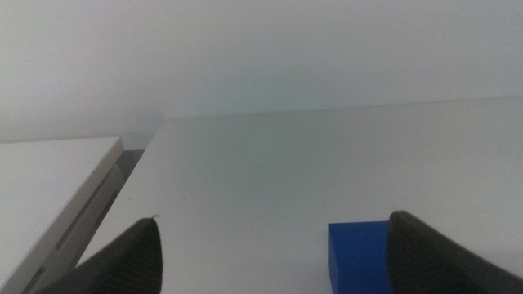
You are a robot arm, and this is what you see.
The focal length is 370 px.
Should the end effector go left or right so it's aligned with the blue cube near (356,238)?
[A] right [B] left
A
Along the approach direction, how far is the blue cube near (356,238) past the fingertips?
[A] 22.8cm [B] 14.5cm
B
